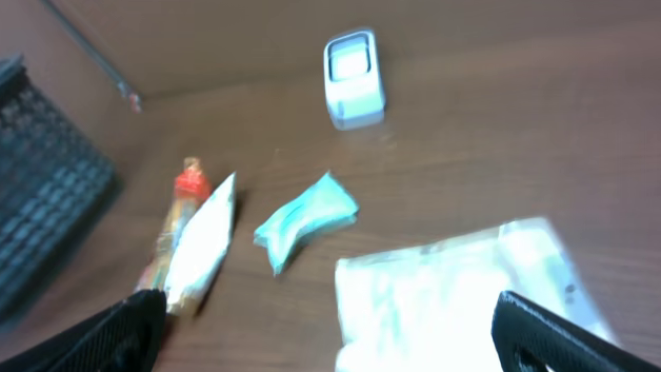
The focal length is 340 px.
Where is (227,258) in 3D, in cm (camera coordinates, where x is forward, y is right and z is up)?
(49.2, -14.8, -10.5)

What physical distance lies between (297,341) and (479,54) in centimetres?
52.5

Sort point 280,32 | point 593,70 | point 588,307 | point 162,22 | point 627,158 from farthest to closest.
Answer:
point 162,22
point 280,32
point 593,70
point 627,158
point 588,307

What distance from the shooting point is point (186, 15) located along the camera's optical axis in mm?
721

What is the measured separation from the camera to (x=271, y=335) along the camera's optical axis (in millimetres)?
395

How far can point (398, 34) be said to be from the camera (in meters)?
0.614

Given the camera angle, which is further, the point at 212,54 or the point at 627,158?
the point at 212,54

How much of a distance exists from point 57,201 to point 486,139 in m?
0.721

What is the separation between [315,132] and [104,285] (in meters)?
0.432

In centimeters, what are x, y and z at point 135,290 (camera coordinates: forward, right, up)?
(47.1, -27.3, -14.6)

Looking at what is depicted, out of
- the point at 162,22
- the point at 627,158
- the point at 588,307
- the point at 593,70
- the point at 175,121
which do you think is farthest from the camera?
the point at 175,121

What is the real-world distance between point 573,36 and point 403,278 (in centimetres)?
46.5

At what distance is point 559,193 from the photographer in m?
0.378

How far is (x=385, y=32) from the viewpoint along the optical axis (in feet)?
2.033

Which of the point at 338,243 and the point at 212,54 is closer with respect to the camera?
the point at 338,243

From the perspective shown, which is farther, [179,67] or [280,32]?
[179,67]

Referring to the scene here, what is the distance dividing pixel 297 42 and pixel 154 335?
2.263 ft

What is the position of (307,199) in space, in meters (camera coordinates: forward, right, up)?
(0.472, -0.031, -0.019)

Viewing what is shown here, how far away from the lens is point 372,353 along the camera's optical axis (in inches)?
13.25

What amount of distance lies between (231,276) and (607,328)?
16.31 inches

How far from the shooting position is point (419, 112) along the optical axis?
537mm

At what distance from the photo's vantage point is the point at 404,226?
422 millimetres

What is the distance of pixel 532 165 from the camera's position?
0.410 metres
